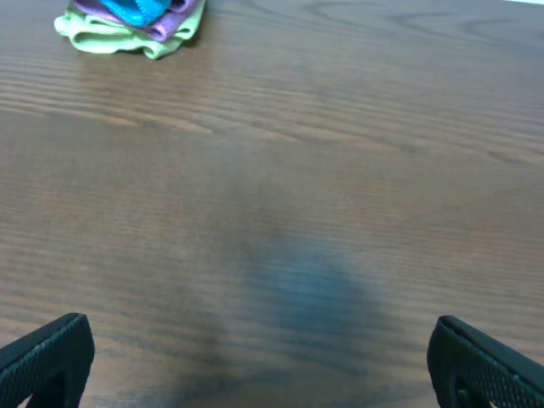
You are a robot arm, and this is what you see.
Query: How far back from the lens is the spot at x=456, y=256 (m)? Reply in plain English.
Result: Approximately 0.256 m.
Query: By what amount is the spot at x=7, y=100 deeper than the spot at x=172, y=370 (m)? Reply in plain English.
Result: Around 0.107 m, I think.
Query: From the camera's point of view, which is nearer: the spot at x=263, y=98 or the spot at x=244, y=300? Reply in plain English.
Result: Looks like the spot at x=244, y=300.
Query: What is the depth value of the spot at x=175, y=193 (m)? Reply in plain English.
Result: Looks like 0.260 m.
Query: Please report the distance between the lens and the spot at x=330, y=145. Report lengths in m. Reply in plain English.
Result: It's roughly 0.309 m from the lens.
